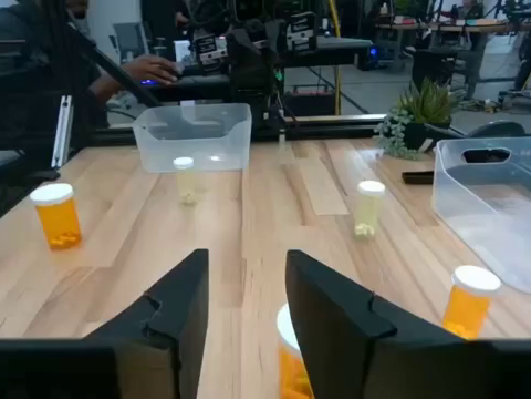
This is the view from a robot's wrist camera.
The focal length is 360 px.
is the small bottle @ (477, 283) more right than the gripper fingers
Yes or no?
yes
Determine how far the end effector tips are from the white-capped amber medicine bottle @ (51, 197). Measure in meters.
around 0.336 m
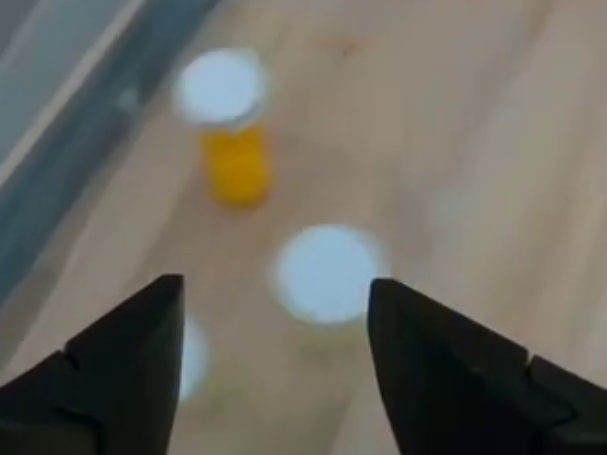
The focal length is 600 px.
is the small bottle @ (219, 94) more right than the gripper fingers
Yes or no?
no
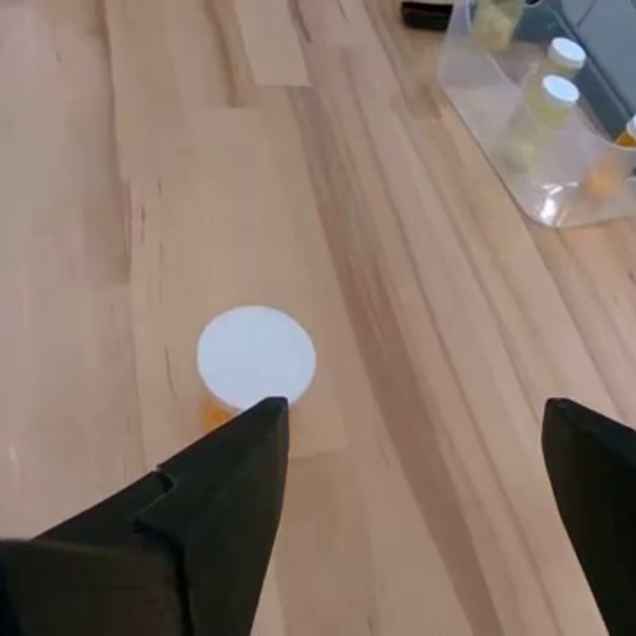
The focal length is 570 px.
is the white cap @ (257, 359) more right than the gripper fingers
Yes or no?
no
